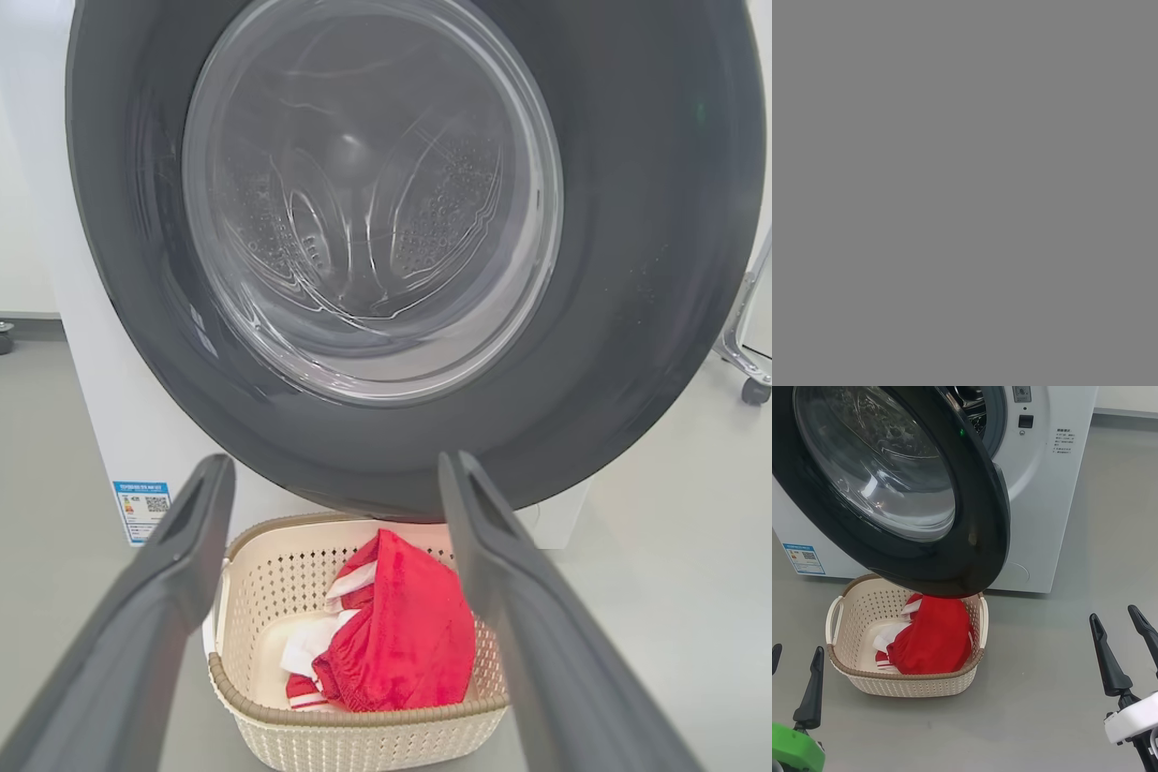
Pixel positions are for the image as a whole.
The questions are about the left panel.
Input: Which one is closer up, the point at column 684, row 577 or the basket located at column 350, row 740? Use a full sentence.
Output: From the camera's viewpoint, the closer of the point at column 684, row 577 and the basket located at column 350, row 740 is the basket located at column 350, row 740.
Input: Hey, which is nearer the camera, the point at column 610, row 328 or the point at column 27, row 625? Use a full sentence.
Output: Between the point at column 610, row 328 and the point at column 27, row 625, the lens is nearest to the point at column 610, row 328.
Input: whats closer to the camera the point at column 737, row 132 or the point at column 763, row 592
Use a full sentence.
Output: Between the point at column 737, row 132 and the point at column 763, row 592, the one more in the foreground is the point at column 737, row 132.
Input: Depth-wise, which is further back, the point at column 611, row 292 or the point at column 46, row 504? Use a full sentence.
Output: Of the point at column 611, row 292 and the point at column 46, row 504, the one sitting further away is the point at column 46, row 504.
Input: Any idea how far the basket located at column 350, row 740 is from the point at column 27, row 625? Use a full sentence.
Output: The 3D distance between the basket located at column 350, row 740 and the point at column 27, row 625 comes to 15.6 inches.
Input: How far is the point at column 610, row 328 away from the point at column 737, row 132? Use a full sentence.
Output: The vector from the point at column 610, row 328 to the point at column 737, row 132 has a length of 4.6 inches.
